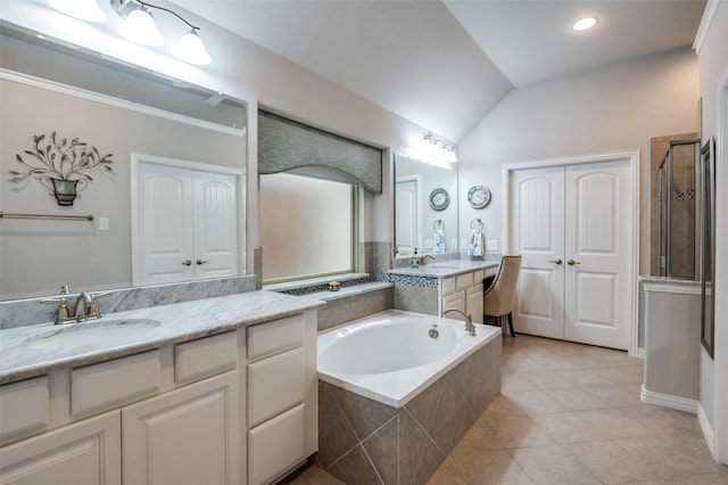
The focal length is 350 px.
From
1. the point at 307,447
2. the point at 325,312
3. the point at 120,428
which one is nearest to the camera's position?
the point at 120,428

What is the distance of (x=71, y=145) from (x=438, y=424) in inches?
85.5

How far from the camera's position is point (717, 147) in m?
1.88

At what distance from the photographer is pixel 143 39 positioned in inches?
62.1

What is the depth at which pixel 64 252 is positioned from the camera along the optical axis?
4.91 feet

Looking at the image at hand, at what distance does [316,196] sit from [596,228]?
2.94 m

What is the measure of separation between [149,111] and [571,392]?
10.9 feet

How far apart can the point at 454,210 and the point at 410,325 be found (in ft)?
6.80

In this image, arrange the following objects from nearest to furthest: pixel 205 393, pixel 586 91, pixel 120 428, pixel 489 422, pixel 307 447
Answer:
pixel 120 428 < pixel 205 393 < pixel 307 447 < pixel 489 422 < pixel 586 91

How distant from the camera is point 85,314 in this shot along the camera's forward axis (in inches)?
56.7

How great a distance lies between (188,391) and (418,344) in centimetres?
184

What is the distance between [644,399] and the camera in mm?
2479

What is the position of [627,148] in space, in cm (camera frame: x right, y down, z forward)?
(259, -92, 341)

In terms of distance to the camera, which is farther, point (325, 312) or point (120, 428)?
point (325, 312)

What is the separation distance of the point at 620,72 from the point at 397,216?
8.59 feet

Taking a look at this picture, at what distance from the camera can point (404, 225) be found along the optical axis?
364 cm

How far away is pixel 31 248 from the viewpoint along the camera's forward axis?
4.64 ft

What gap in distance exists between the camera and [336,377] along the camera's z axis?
175cm

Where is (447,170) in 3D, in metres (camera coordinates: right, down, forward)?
(1.03, -0.89, 4.27)

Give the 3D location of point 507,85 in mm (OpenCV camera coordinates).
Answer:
(1623, -1764, 3908)

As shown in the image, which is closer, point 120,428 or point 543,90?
point 120,428

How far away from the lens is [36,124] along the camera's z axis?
1.42m

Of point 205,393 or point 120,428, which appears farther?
point 205,393
